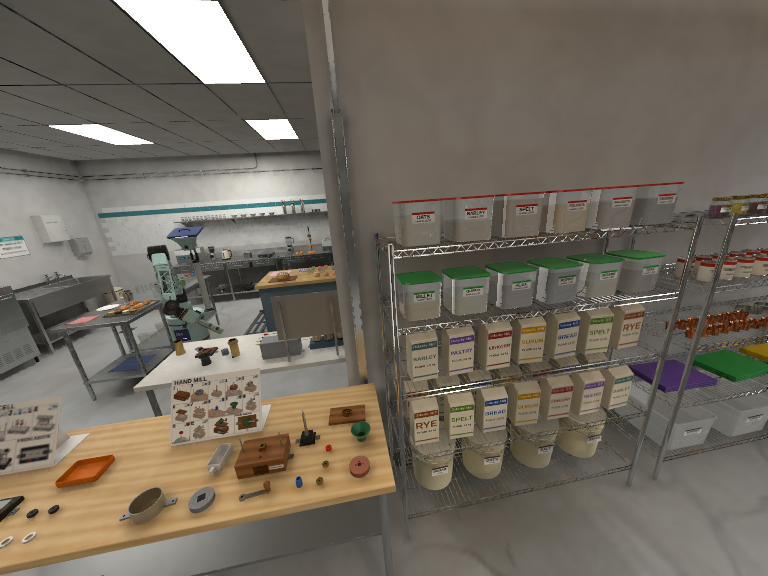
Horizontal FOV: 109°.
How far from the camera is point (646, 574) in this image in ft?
4.585

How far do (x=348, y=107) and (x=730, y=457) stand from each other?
3.427 metres

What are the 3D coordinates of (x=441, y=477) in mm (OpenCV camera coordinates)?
(347, 1143, 1658)

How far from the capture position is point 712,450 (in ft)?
6.081

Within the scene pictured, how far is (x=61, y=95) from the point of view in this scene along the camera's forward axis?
107.21 inches

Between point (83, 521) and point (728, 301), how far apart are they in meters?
3.949

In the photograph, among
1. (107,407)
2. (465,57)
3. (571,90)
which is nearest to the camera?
(465,57)

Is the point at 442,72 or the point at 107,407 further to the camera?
the point at 107,407

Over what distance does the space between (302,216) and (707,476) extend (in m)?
6.906

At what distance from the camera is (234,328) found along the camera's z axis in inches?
185.05

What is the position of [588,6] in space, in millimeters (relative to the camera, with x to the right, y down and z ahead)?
(1049, -1444, 1410)

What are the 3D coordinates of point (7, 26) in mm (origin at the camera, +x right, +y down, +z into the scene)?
(-2384, -1656, 1741)

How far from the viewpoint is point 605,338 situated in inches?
59.82

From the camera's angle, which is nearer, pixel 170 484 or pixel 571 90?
pixel 170 484

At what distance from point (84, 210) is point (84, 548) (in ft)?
24.417

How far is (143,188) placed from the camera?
19.279ft

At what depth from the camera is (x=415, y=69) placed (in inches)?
53.83

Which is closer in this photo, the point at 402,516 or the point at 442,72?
the point at 442,72

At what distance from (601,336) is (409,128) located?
60.32 inches

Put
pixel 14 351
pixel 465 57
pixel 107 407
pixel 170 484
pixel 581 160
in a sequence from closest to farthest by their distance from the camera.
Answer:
pixel 170 484, pixel 465 57, pixel 581 160, pixel 107 407, pixel 14 351

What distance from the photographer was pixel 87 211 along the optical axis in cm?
573.3

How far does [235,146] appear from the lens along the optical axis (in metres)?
5.324

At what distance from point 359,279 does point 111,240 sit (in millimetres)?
7411
